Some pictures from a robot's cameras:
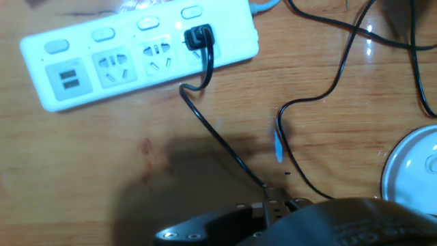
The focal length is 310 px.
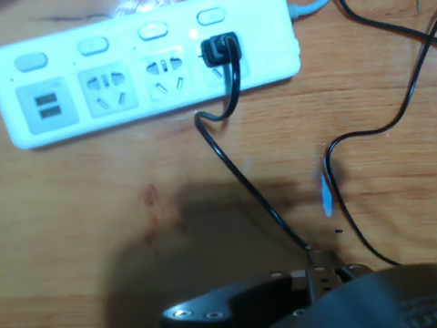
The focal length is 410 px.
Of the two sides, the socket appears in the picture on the left.
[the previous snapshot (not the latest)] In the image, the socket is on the left.
